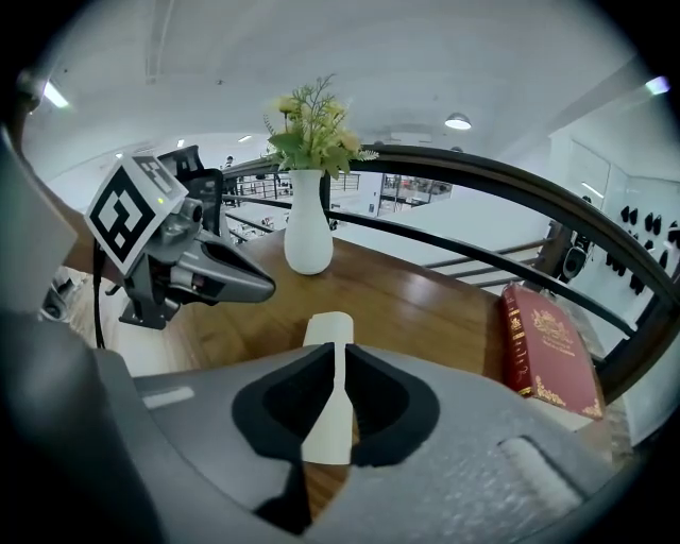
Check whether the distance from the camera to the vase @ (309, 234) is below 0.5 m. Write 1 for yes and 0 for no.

1

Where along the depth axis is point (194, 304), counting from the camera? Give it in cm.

Roughly 23.5 cm.

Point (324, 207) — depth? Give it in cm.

It's 60.3 cm away.

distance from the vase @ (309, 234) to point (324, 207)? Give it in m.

It comes to 0.358 m.

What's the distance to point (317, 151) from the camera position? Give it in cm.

Estimated at 21.5 cm.

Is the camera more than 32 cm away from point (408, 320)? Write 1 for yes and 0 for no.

0

